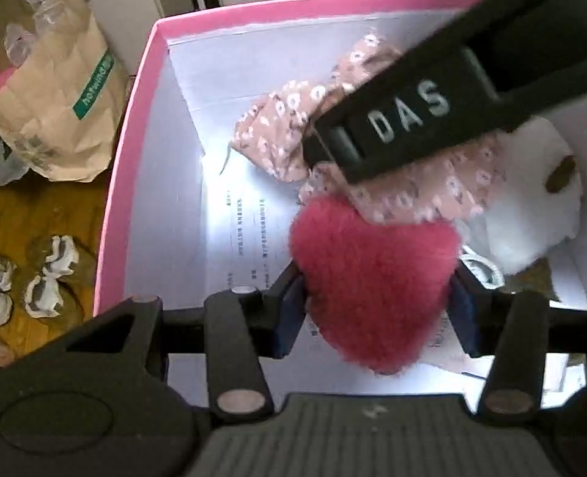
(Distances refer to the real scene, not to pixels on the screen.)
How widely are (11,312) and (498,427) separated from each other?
1.155 metres

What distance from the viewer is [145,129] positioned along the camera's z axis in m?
0.163

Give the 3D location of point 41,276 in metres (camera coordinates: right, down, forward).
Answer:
(-0.578, 0.107, 0.929)

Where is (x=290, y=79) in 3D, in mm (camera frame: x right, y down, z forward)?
(-3, -76, 212)

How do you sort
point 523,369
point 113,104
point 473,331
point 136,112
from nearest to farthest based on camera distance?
point 523,369 → point 473,331 → point 136,112 → point 113,104

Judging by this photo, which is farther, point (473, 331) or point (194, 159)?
point (194, 159)

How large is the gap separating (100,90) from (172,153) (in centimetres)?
78.8

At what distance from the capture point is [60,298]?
3.014 feet

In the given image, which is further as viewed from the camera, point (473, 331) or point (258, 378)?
point (473, 331)

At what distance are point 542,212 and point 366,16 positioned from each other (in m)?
0.117

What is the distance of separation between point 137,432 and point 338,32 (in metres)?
0.182

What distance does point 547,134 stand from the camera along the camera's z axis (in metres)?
0.173

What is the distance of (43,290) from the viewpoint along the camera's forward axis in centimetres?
92.6

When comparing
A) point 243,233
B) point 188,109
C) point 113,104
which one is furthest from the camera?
point 113,104

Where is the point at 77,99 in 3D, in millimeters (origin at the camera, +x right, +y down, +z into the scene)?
(-434, -249, 799)

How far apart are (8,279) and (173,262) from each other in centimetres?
102.0

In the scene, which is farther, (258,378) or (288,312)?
(288,312)

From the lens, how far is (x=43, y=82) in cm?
72.0

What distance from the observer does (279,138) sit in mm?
167

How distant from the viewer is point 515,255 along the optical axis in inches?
7.57

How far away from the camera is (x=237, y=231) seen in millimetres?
246

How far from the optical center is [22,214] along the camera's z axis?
107.3 cm

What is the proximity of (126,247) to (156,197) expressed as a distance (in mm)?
36
